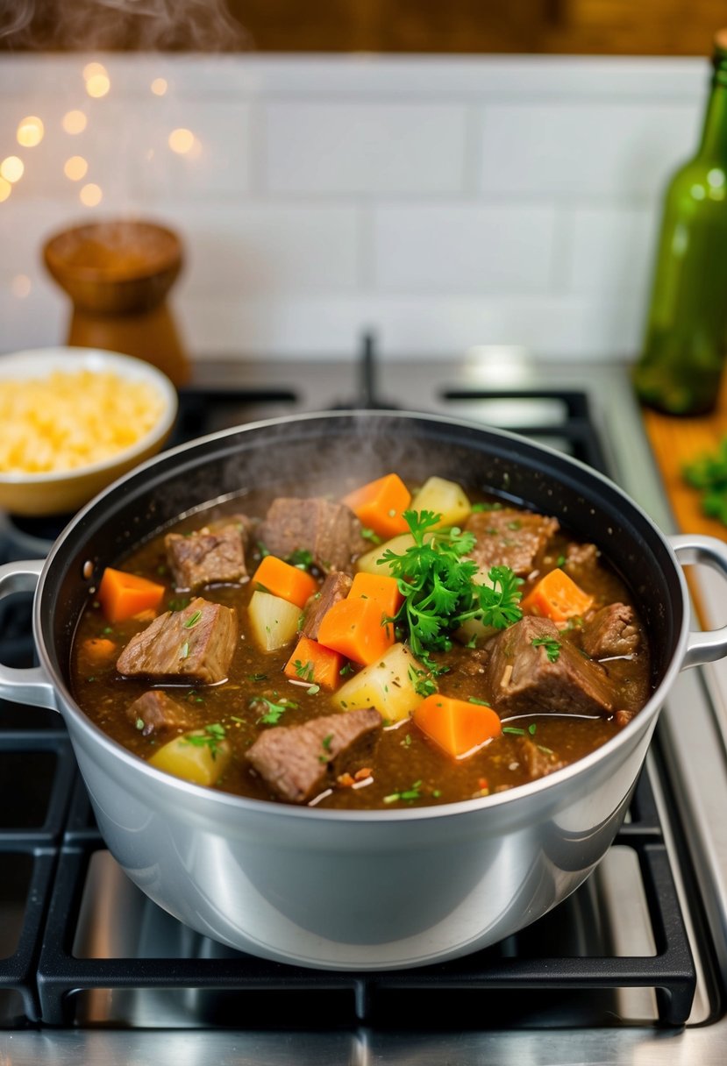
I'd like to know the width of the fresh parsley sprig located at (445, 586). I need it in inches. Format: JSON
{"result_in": 2.0}

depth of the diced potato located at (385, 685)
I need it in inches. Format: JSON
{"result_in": 25.4}

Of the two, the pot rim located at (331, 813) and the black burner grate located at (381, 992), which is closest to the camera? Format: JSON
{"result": "pot rim"}

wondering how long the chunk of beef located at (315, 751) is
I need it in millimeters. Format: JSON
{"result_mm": 48}

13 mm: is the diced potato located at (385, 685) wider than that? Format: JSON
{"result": true}

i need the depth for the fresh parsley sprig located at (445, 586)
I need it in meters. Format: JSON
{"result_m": 0.665}

